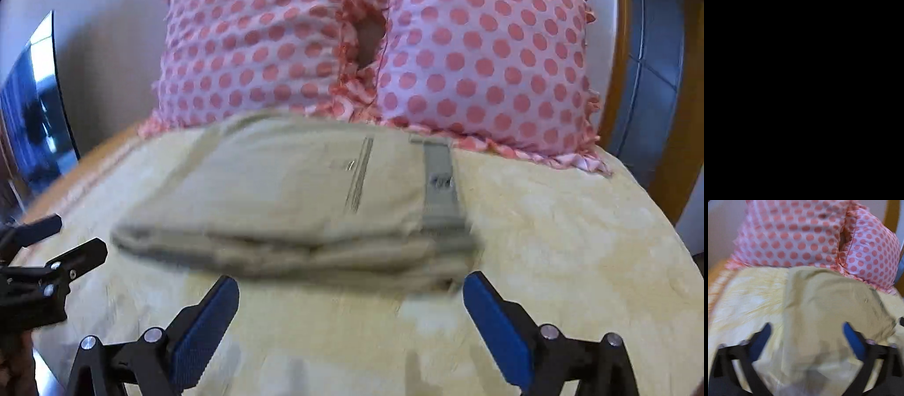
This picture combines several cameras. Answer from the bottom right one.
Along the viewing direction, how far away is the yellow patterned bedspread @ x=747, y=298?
Depth: 19.4 centimetres.
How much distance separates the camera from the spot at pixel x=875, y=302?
Maybe 24.8 centimetres.
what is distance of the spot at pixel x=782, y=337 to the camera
About 14.9 centimetres.
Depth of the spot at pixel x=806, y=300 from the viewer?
Estimated at 20.4 centimetres.
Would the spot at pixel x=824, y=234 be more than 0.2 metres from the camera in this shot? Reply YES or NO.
YES.
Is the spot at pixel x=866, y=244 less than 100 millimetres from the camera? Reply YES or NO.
NO.
